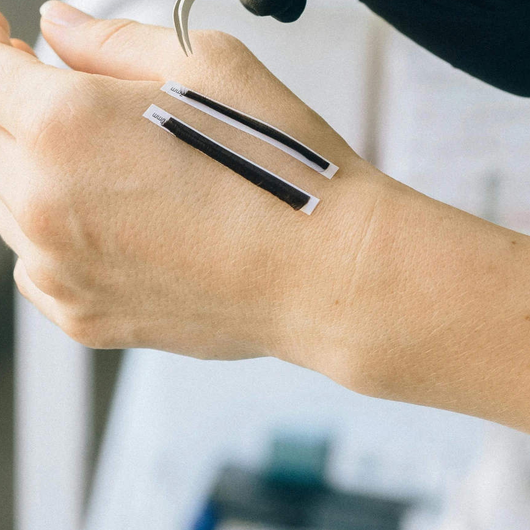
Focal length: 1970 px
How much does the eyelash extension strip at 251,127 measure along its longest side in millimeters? roughly 53mm
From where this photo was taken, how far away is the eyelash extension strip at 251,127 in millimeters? roughly 537mm
